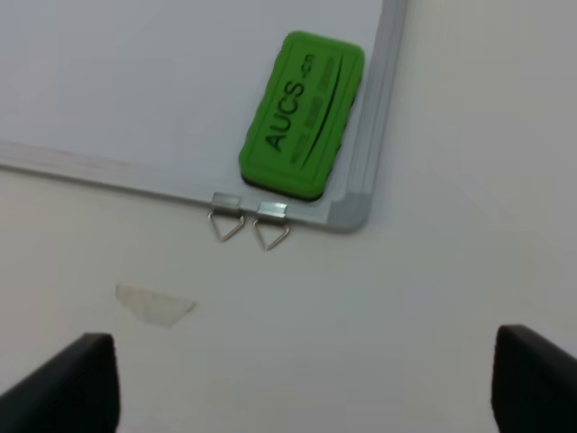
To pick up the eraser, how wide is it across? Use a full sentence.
The true width of the eraser is 59 mm.
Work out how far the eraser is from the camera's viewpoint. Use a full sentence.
The distance from the camera to the eraser comes out to 364 mm.
